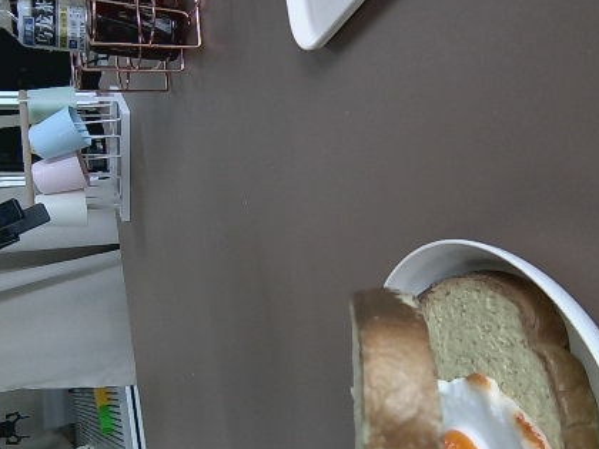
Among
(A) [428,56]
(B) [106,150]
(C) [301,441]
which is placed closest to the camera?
(A) [428,56]

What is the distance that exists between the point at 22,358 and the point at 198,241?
126.3 centimetres

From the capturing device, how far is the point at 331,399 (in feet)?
1.657

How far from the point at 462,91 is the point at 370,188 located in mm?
111

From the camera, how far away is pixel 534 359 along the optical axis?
0.266m

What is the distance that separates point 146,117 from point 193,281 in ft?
1.044

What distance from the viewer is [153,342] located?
3.889 feet

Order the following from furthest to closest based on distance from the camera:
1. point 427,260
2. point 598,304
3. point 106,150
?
point 106,150
point 427,260
point 598,304

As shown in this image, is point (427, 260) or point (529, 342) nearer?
point (529, 342)

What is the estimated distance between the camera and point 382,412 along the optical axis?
10.1 centimetres

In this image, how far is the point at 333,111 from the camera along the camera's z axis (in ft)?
1.519

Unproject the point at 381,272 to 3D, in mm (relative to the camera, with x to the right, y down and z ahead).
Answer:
(53, 31, 420)

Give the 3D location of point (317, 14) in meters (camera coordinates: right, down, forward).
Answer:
(0.013, -0.147, 0.468)

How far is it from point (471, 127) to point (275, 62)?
0.263 m

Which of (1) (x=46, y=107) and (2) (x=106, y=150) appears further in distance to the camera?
(2) (x=106, y=150)

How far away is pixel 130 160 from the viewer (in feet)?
4.029

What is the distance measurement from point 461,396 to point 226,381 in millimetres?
503

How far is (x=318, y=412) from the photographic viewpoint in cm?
53.1

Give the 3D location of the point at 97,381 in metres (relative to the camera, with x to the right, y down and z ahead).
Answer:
(-0.577, 0.450, 1.908)

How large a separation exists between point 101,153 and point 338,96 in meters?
0.947

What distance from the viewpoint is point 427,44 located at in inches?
13.97

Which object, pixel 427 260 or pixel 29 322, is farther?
pixel 29 322

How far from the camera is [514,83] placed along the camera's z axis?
29.6 centimetres
